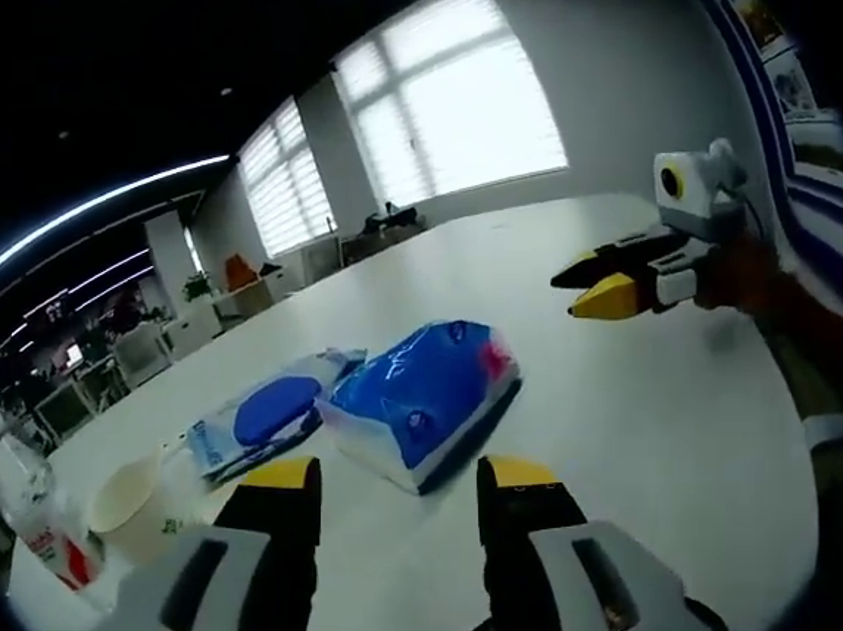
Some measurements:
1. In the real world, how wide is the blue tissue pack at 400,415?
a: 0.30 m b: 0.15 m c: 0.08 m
c
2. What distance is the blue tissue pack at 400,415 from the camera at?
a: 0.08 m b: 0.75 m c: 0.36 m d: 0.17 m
d
